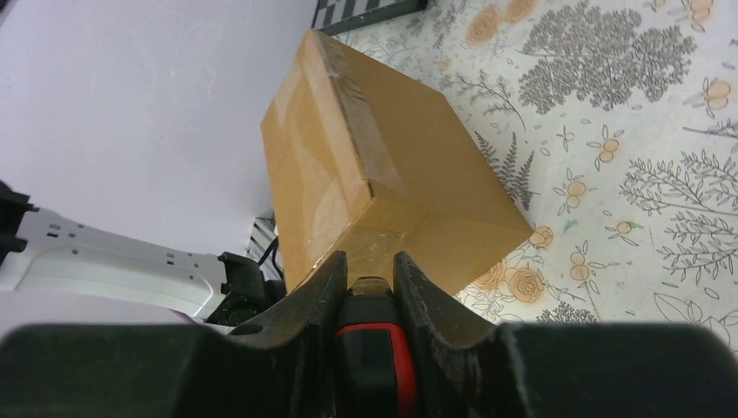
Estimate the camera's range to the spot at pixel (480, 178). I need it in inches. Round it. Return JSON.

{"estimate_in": 12}

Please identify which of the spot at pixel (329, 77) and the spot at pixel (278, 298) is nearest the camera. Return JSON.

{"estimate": "spot at pixel (329, 77)"}

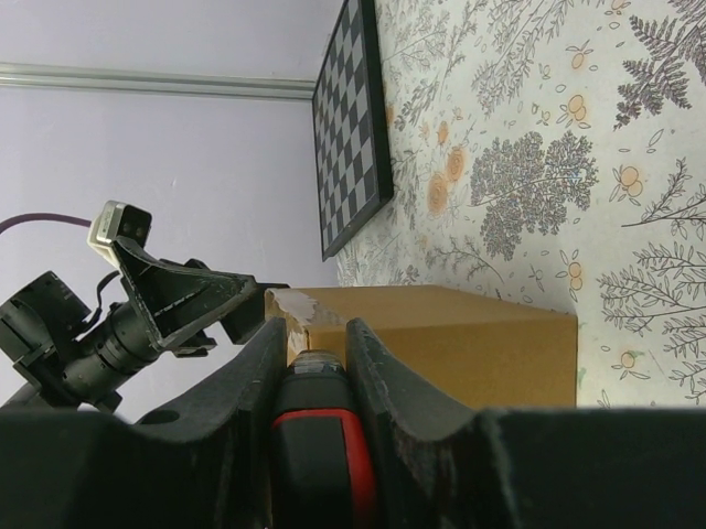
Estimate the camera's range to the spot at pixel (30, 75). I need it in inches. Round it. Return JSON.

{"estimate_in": 32}

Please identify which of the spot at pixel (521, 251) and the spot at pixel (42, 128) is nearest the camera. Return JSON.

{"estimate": "spot at pixel (521, 251)"}

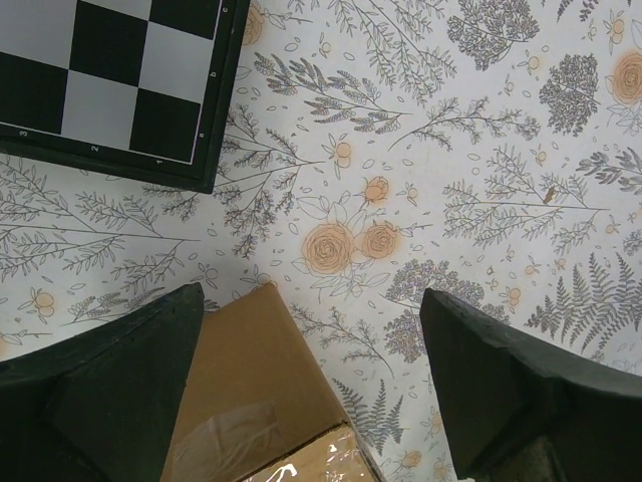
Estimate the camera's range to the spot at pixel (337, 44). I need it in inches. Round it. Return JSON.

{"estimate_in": 11}

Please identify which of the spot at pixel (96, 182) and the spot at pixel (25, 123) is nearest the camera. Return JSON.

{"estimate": "spot at pixel (25, 123)"}

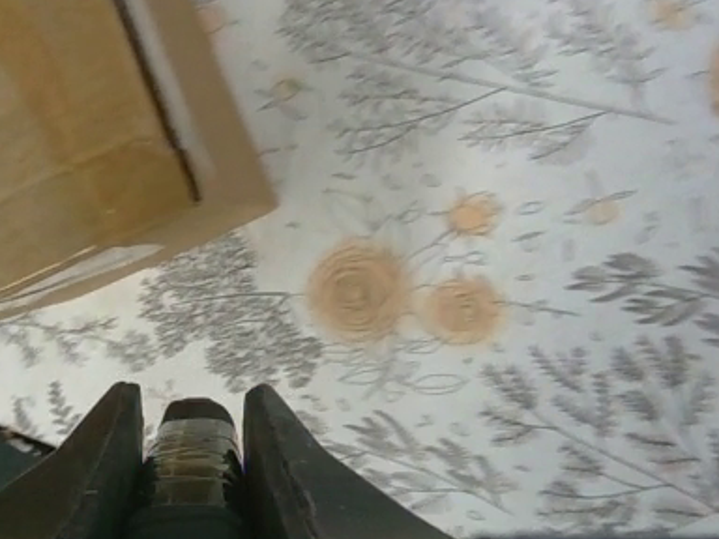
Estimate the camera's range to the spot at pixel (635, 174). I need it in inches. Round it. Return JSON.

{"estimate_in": 13}

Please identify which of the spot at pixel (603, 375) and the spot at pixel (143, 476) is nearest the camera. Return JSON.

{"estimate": "spot at pixel (143, 476)"}

